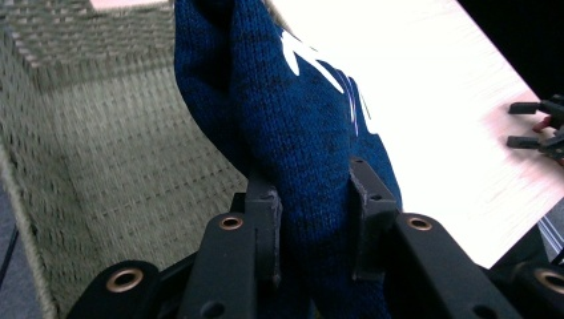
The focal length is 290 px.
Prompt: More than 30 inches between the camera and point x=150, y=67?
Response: no

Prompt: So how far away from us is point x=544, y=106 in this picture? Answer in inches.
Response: Approximately 19.7 inches.

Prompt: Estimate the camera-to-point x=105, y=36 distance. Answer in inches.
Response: Roughly 13.1 inches.

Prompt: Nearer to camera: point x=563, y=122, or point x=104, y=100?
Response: Point x=104, y=100 is the nearer one.

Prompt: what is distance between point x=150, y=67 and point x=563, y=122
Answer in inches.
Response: approx 26.6 inches

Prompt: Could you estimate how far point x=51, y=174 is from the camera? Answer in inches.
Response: Looks like 9.9 inches.

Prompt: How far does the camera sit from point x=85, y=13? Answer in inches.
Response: 11.8 inches.

